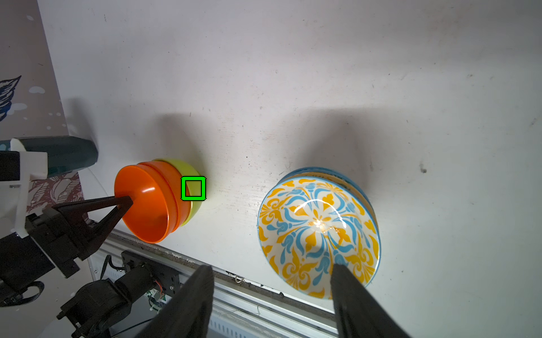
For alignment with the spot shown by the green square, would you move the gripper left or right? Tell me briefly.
Left, that's it.
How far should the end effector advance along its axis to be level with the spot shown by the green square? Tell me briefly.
Approximately 19.1 cm.
